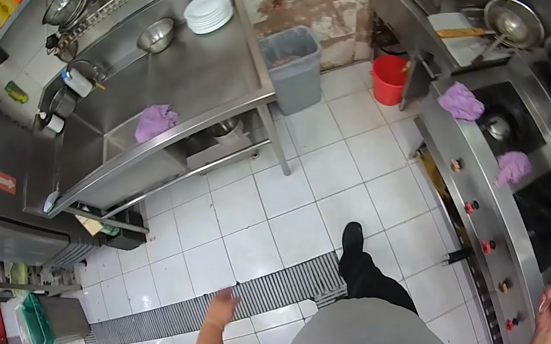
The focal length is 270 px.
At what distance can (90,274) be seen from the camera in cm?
186.3

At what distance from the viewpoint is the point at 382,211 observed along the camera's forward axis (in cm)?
149.9

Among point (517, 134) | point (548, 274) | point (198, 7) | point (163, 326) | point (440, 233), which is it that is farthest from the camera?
point (163, 326)

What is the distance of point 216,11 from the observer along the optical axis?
3.130ft

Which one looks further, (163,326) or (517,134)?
(163,326)

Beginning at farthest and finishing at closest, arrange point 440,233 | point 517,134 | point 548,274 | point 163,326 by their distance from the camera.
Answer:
1. point 163,326
2. point 440,233
3. point 517,134
4. point 548,274

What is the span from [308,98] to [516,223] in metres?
1.400

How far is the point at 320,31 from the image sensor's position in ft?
4.880

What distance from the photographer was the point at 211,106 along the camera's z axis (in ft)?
2.950

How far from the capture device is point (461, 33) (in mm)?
719

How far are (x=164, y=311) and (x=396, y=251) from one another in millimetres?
1627

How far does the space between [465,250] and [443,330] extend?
1.909 ft

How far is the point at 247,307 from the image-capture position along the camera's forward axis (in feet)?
4.997

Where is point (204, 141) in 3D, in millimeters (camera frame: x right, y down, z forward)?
(-391, -169, 1435)

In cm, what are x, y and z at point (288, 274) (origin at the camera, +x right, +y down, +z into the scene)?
(6.6, 59.5, 150.3)

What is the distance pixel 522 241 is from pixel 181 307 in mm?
1954

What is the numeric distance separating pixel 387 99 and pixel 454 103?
0.986 metres

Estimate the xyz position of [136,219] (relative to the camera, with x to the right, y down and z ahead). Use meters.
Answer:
(-1.067, 0.329, 1.839)

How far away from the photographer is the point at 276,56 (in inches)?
58.38

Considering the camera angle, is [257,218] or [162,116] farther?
[257,218]

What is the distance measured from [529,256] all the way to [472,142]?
17.56 inches

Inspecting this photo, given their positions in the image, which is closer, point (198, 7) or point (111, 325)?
point (198, 7)

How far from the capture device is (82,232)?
4.636 feet
